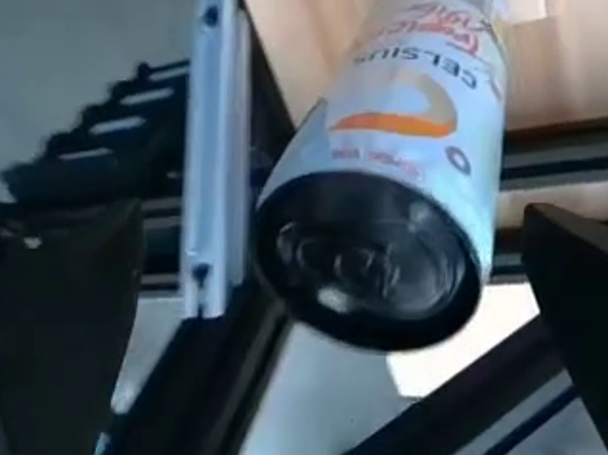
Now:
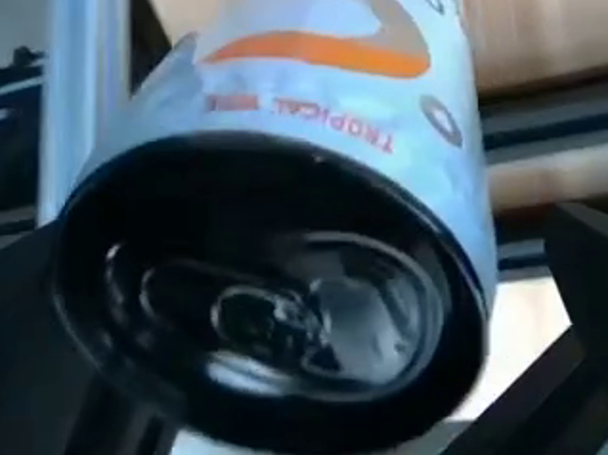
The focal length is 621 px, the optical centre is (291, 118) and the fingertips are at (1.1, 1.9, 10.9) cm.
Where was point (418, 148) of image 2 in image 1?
[442, 178]
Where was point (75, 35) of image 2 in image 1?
[212, 76]
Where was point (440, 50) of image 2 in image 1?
[466, 115]
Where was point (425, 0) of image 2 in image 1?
[462, 80]
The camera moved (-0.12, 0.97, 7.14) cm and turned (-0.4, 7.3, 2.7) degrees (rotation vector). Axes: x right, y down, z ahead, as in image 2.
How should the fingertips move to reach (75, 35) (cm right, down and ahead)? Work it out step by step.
Same point in image 1: (212, 76)
Lens distortion: small
With the camera's turn undone = (212, 76) rotated by (0.4, -7.3, -2.7) degrees = (128, 76)
Shift in x = 128 − 75 = 53 px
Pixels from centre = 128 − 291 = -163 px
Depth = (focal length × move right − pixels from centre × move ahead) ÷ shift = (621 × (-0.12) − (-163) × 7.14) ÷ 53 = (-74.52 − (-1163.82)) ÷ 53 = 1089.3 ÷ 53 = 20.6 cm
Right of the camera = (x − centre x) × depth ÷ focal length = (75 − 291) × 20.6 ÷ 621 = -7.2 cm
Down from the camera = (y − centre y) × depth ÷ focal length = (35 − 118) × 20.6 ÷ 621 = -2.8 cm
From the fingertips = (right, down, depth) − fingertips = (-7.2, -2.8, 20.6) − (1.1, 1.9, 10.9) = (-8.3, -4.7, 9.7) cm
Between the fingers? no
